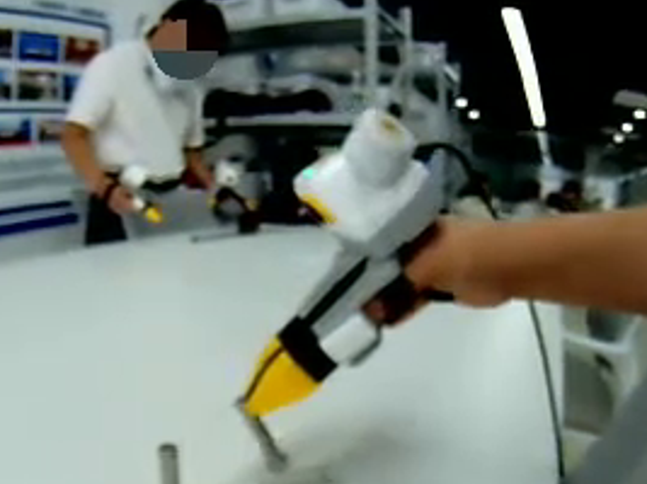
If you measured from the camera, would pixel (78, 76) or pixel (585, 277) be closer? Should be pixel (585, 277).
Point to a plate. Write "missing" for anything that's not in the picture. missing
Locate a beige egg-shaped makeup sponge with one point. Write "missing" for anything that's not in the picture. missing
